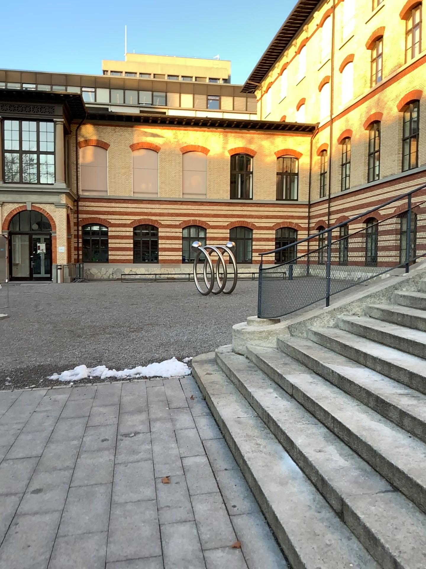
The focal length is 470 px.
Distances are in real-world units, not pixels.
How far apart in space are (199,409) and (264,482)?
1708 mm

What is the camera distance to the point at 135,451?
3.88 meters

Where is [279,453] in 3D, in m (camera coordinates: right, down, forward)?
(0.49, 1.28, 3.44)

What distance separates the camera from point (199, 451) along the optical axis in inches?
150

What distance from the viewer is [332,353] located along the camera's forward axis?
15.7 ft

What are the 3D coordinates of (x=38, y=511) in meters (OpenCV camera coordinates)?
(-1.11, 1.48, 3.00)

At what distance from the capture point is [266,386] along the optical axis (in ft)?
15.0

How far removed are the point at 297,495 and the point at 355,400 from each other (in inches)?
42.6

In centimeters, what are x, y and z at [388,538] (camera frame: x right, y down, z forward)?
(82, 120, 219)

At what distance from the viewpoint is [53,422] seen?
171 inches

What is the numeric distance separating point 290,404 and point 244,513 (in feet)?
4.09

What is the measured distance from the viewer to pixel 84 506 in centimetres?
305

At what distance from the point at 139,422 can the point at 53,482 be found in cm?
112

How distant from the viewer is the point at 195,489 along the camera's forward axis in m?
3.22

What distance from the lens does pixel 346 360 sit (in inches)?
177

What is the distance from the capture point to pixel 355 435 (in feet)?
10.3
